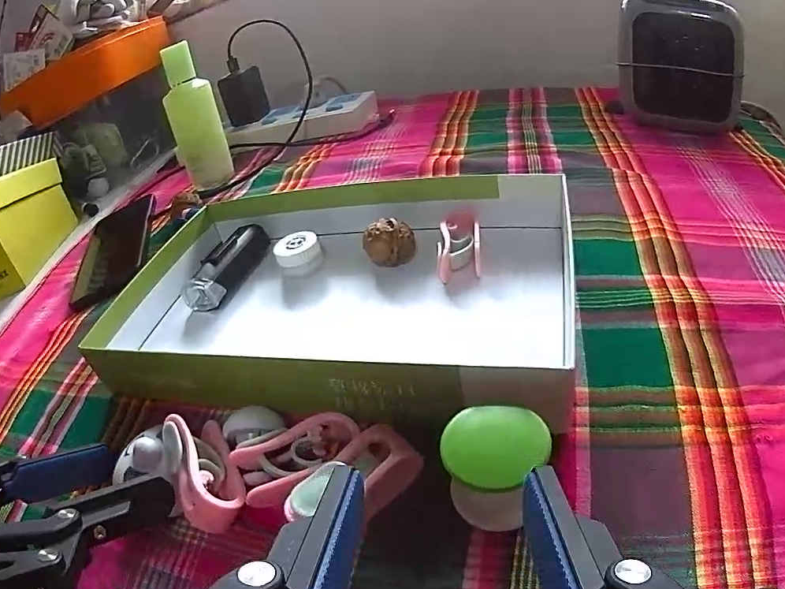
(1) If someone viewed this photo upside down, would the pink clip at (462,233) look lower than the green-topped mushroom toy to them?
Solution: yes
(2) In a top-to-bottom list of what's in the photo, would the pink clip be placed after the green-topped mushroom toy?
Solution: no
